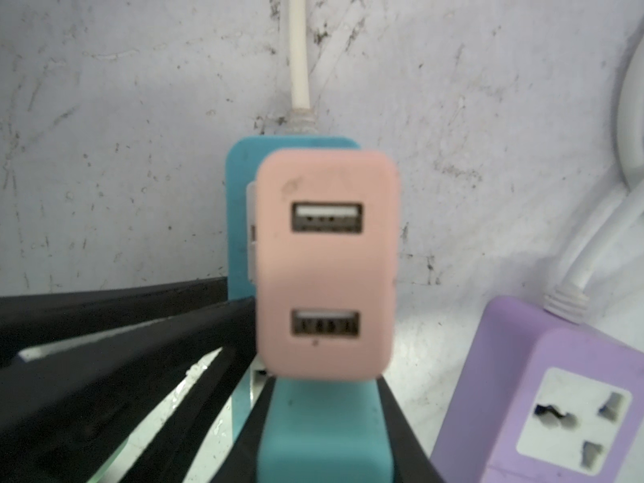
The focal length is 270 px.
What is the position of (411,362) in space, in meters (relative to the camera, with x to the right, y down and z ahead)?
(0.043, 0.055, 0.133)

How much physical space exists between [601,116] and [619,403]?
0.11 meters

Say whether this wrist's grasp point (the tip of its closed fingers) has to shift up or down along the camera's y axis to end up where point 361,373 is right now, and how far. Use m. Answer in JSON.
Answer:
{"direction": "up", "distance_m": 0.025}

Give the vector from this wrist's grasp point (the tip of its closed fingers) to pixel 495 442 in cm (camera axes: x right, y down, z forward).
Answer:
(6.7, 2.3, 0.9)

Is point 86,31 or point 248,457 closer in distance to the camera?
point 248,457

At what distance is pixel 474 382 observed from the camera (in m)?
0.12

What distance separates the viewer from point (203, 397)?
0.269ft

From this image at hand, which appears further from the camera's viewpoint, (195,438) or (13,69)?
(13,69)

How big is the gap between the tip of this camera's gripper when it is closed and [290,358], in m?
0.05

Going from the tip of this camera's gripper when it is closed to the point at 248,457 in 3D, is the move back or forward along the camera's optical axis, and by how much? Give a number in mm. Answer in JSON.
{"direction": "back", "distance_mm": 36}

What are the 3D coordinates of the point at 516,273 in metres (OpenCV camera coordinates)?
(0.090, 0.014, 0.126)

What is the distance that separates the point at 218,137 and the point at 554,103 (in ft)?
0.48

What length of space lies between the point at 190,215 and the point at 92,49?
7.7cm

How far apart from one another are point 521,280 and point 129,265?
7.20 inches

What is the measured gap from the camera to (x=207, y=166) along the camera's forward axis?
0.12 meters

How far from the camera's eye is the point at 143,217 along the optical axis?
125 mm

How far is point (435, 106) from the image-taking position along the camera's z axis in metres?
0.12

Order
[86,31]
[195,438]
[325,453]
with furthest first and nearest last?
[86,31], [195,438], [325,453]

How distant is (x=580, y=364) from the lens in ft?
0.33

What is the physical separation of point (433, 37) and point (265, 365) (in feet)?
0.43

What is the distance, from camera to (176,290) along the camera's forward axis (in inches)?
3.71

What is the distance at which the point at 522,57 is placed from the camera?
113 millimetres

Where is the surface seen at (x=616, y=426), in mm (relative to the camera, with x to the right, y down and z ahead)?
(109, 64, 103)

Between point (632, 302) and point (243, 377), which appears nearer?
point (243, 377)

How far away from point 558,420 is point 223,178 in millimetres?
160

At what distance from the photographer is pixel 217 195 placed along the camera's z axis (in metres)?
0.12

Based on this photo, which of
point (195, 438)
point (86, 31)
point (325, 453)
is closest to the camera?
point (325, 453)
